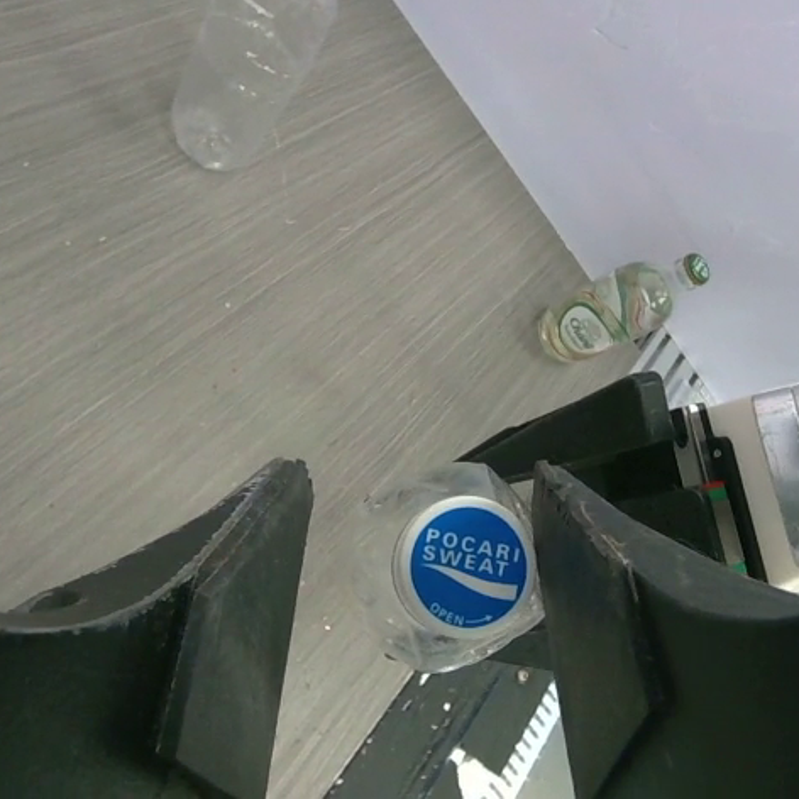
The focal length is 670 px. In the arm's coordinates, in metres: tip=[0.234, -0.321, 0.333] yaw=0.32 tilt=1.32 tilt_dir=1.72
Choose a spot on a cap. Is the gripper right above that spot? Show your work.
Cap: pixel (462, 554)
Spot straight below the gripper: (131, 597)
Offset right in the image: about 0.007 m
Offset up in the image: about -0.017 m, after correcting for the viewing angle (in raw pixels, the point is above the landing spot)
Image right, in the arm's axes = (cos(yaw), sin(yaw)) = (cos(0.32), sin(0.32)) = (0.949, 0.315)
Image up, in the arm's axes = (-sin(yaw), cos(yaw)) = (-0.315, 0.949)
Move = offset right * image right + offset up * image up = 0.007 * (0.949, 0.315) + (-0.017) * (-0.315, 0.949) = (0.012, -0.014) m
New position = tip + move = (0.234, -0.321) + (0.012, -0.014) = (0.246, -0.335) m
Distance to move = sqrt(0.012^2 + (-0.014)^2) = 0.018 m
Lined up (within 0.02 m)? 0.018 < 0.02, so yes
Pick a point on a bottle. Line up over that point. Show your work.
Bottle: pixel (264, 33)
Spot straight below the gripper: (131, 597)
Offset right in the image: about -0.004 m
Offset up in the image: about 0.315 m
Image right, in the arm's axes = (cos(yaw), sin(yaw)) = (cos(0.32), sin(0.32)) = (0.949, 0.315)
Image up, in the arm's axes = (-sin(yaw), cos(yaw)) = (-0.315, 0.949)
Move = offset right * image right + offset up * image up = -0.004 * (0.949, 0.315) + 0.315 * (-0.315, 0.949) = (-0.103, 0.298) m
New position = tip + move = (0.234, -0.321) + (-0.103, 0.298) = (0.131, -0.023) m
Distance to move = sqrt((-0.103)^2 + 0.298^2) = 0.315 m
Already lined up (within 0.02 m)? 0.315 >= 0.02, so no
